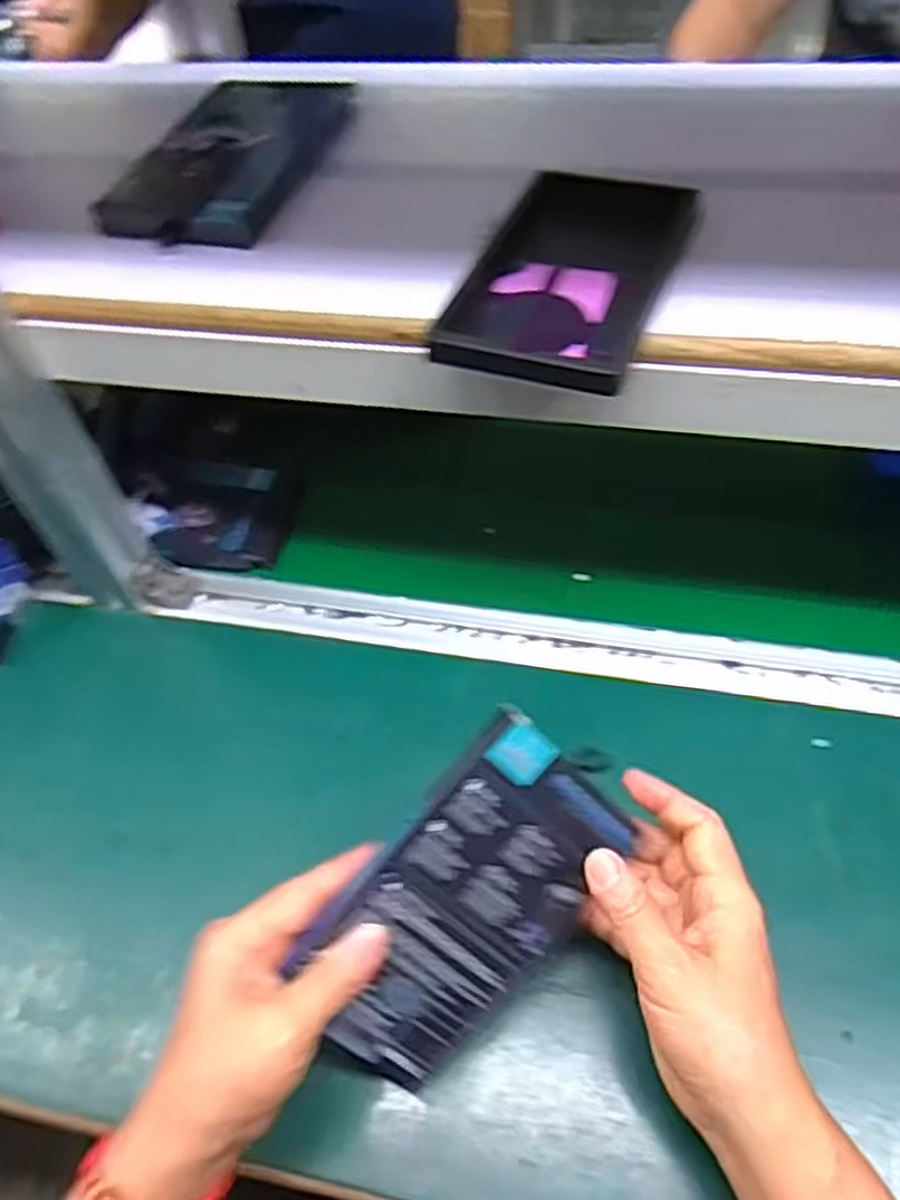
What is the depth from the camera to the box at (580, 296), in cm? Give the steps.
Edges: (430, 358), (700, 194)
Actual size across the view: about 15.7 cm
Size in the image = sqrt((700 - 430)^2 + (358 - 194)^2) = 316 px
Focal length: about 830 px
Distance from the camera = focal length * actual size / size in the image = 830 * 15.7 / 316 = 41.2 cm
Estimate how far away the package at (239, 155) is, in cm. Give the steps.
Edges: (98, 230), (352, 89)
Actual size across the view: about 17.9 cm
Size in the image = sqrt((352 - 98)^2 + (230 - 89)^2) = 291 px
Distance from the camera = focal length * actual size / size in the image = 830 * 17.9 / 291 = 51.1 cm
